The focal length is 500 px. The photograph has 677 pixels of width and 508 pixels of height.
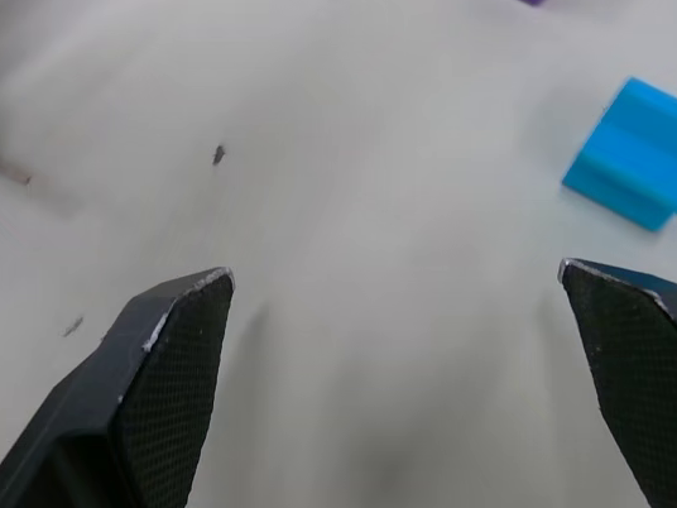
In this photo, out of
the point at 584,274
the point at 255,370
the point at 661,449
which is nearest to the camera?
the point at 661,449

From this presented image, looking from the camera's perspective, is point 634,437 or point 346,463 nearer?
point 634,437

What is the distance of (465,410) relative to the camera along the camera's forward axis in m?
0.11

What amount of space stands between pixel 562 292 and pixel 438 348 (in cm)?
3.6

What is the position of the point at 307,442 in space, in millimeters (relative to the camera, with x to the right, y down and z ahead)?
(-7, 43, 114)

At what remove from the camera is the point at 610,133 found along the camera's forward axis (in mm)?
127

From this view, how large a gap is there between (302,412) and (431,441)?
30 millimetres

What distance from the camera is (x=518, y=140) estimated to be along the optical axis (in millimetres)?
151

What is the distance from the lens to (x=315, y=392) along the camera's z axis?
0.12m

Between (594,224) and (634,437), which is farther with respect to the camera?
(594,224)

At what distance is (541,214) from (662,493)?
8.3cm

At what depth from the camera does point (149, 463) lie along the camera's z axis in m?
0.06

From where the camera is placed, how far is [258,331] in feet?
0.42

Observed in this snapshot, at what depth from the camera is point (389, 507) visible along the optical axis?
0.11 meters

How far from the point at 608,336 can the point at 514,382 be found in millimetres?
34

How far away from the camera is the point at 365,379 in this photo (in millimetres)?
120

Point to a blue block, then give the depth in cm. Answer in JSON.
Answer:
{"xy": [652, 171], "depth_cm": 12.2}

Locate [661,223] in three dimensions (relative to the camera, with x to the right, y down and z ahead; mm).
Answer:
(85, -8, 127)
